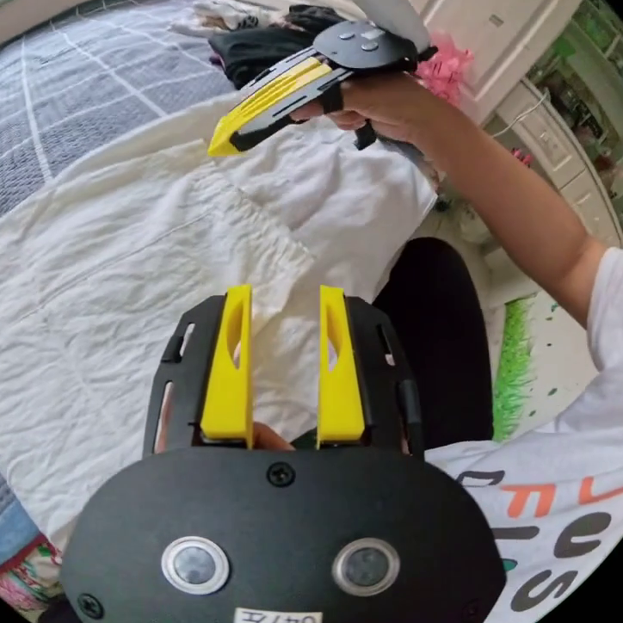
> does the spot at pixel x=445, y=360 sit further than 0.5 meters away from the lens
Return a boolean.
False
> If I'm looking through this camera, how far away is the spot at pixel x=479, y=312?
0.303 meters.
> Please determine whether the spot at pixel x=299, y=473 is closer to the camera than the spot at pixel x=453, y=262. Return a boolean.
True
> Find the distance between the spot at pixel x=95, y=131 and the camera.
0.172 meters.
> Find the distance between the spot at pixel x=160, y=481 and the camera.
0.043 meters.
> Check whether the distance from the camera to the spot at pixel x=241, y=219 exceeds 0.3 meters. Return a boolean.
False
